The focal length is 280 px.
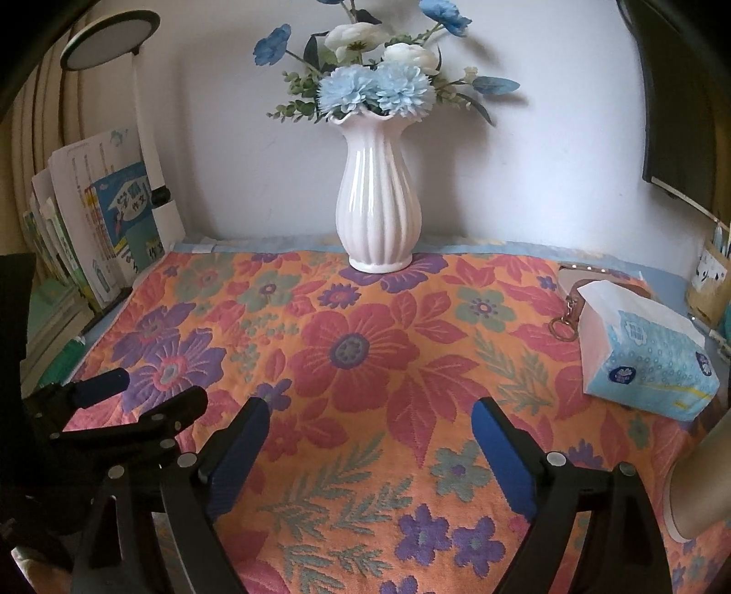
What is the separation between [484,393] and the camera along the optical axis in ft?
0.562

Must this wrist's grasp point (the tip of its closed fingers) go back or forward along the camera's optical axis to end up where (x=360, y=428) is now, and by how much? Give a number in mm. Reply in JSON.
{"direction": "forward", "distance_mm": 31}

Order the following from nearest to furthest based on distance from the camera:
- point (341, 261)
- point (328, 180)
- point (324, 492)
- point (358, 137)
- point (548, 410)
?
point (324, 492), point (548, 410), point (358, 137), point (341, 261), point (328, 180)

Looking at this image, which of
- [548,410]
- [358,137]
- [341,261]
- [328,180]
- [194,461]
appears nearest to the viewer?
[194,461]

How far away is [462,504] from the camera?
118 mm

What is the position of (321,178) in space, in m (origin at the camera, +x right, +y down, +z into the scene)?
(-0.067, -0.206, 0.357)

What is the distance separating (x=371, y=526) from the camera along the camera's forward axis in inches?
4.47

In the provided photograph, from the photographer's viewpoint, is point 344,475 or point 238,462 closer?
point 238,462

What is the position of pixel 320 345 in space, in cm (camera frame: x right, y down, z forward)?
(-3.8, 1.7, 21.8)

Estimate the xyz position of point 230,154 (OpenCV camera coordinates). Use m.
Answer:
(-0.214, -0.264, 0.340)

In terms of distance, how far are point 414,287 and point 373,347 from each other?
88 mm

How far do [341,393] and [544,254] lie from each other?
32.2 centimetres

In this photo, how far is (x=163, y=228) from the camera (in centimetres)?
35.4

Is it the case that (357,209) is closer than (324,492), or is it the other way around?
(324,492)

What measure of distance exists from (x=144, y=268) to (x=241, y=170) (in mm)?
252

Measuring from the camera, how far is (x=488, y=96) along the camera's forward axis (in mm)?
243

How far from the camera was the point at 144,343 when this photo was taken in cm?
23.3

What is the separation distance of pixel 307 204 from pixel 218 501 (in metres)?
0.399

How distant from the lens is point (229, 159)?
346 millimetres

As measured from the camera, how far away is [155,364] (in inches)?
8.17

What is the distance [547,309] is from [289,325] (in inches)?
9.49

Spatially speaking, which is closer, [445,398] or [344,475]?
[344,475]

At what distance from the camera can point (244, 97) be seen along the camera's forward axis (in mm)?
279

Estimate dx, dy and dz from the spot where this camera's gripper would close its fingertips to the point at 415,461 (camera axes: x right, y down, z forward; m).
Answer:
(0.024, 0.039, 0.012)

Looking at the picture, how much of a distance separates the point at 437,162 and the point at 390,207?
0.144 metres

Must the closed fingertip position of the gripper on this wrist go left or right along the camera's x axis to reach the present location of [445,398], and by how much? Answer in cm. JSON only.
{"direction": "right", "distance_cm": 4.8}

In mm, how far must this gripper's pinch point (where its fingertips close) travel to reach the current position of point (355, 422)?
42
